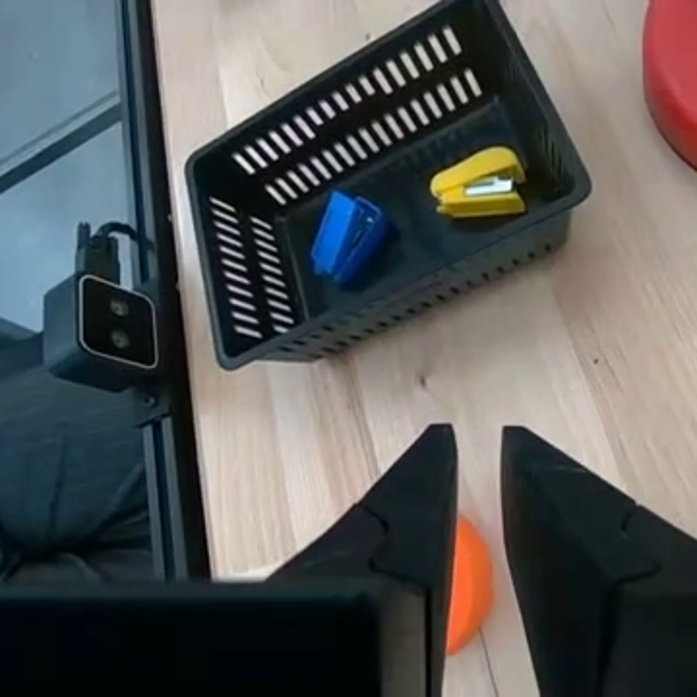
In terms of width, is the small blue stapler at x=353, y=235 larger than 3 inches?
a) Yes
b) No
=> b
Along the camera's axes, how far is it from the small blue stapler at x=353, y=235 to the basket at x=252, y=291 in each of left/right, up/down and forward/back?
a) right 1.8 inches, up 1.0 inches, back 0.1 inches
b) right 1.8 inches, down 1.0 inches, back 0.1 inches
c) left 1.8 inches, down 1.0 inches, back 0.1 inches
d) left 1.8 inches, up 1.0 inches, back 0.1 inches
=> c
